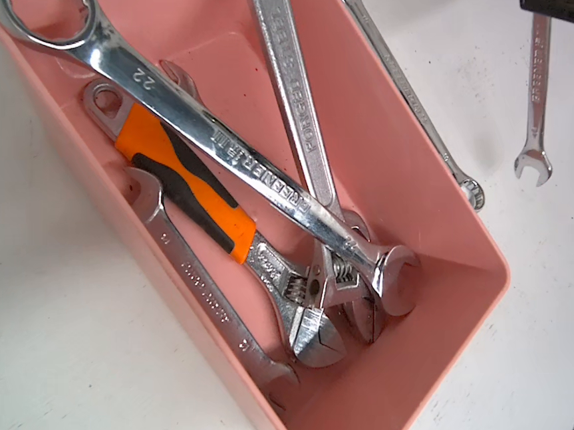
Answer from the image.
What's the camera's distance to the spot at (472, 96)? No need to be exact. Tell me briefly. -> 40 cm from the camera.
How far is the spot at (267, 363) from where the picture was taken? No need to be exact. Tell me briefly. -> Roughly 26 cm.
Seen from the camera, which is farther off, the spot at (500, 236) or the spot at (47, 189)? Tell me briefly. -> the spot at (500, 236)
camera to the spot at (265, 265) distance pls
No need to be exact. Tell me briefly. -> About 27 cm from the camera.
